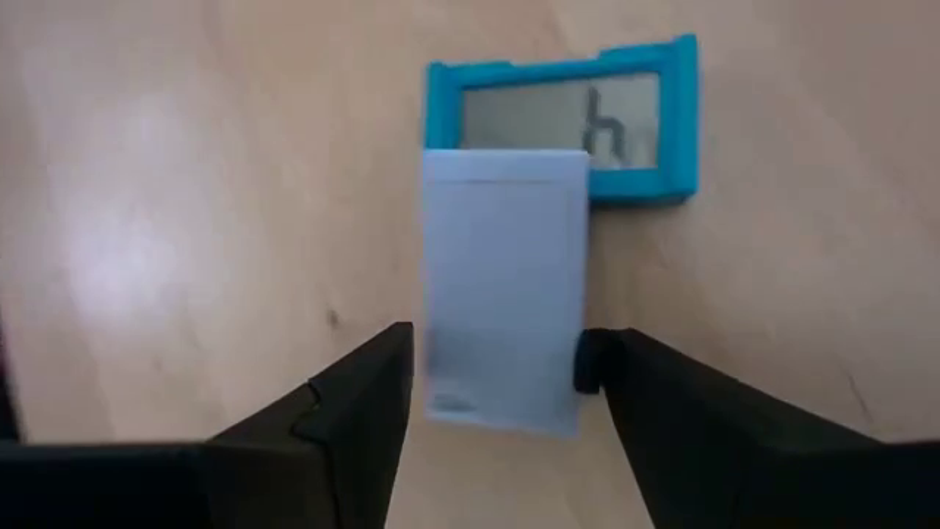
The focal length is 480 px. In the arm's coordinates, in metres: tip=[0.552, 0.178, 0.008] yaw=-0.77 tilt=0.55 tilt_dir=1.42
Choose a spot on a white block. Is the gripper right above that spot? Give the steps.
White block: pixel (503, 287)
Going straight down, the gripper lands at: (513, 341)
Offset right in the image: about -0.001 m
Offset up in the image: about 0.012 m
Image right, in the arm's axes = (cos(yaw), sin(yaw)) = (cos(-0.77), sin(-0.77)) = (0.718, -0.696)
Image up, in the arm's axes = (-sin(yaw), cos(yaw)) = (0.696, 0.718)
Move = offset right * image right + offset up * image up = -0.001 * (0.718, -0.696) + 0.012 * (0.696, 0.718) = (0.008, 0.009) m
Target = tip + move = (0.552, 0.178) + (0.008, 0.009) = (0.560, 0.187) m
Distance to move = sqrt(0.008^2 + 0.009^2) = 0.012 m
Lined up (within 0.02 m)? 0.012 < 0.02, so yes
